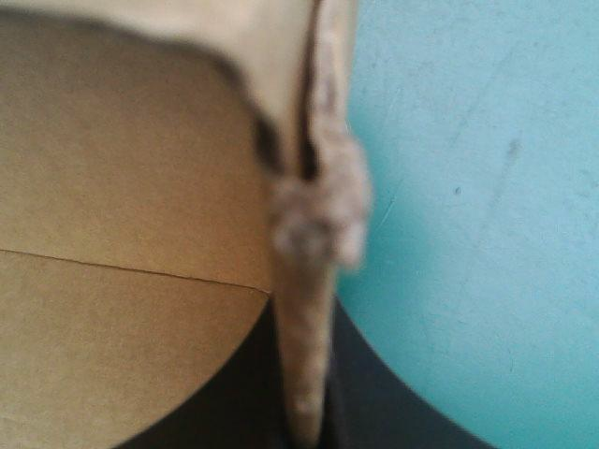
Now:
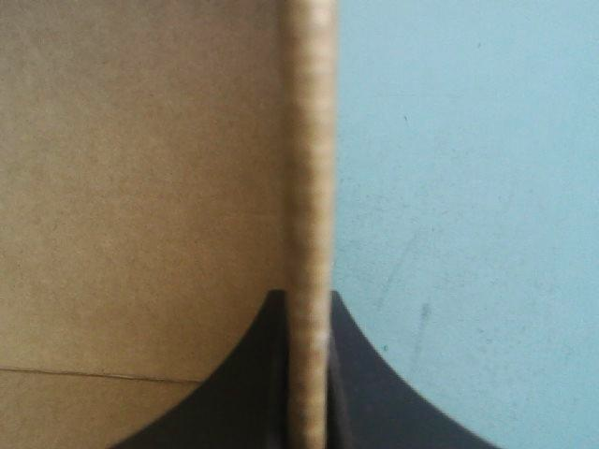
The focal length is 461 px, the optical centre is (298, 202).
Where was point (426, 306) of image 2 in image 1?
[515, 142]
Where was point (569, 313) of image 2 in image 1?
out of view
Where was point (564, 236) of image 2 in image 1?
out of view
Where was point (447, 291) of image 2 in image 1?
[546, 123]
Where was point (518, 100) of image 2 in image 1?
out of view
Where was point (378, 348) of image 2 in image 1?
[449, 191]
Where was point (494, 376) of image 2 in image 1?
[595, 226]
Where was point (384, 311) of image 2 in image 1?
[459, 148]
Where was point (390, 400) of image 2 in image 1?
on the gripper
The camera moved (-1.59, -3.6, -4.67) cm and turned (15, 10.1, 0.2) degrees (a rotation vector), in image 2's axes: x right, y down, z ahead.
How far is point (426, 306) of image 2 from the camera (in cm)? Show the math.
Same point in image 1: (515, 142)
Lens distortion: small
Without the rotation = (515, 142) rotated by (-15, -10.1, -0.2) degrees = (422, 263)
Disparity in y = 263 - 306 = -43 px
Pixels from centre = 263 - 202 = 61 px
Depth = (focal length * move down - pixels from centre * move ahead) / disparity = (461 * (-3.6) - 61 * (-4.67)) / (-43) = (-1659.6 - (-284.87)) / (-43) = -1374.73 / (-43) = 32.0 cm
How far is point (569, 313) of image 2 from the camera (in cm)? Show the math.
Same point in image 1: out of view, so can't triangulate
Estimated depth: about 32.9 cm
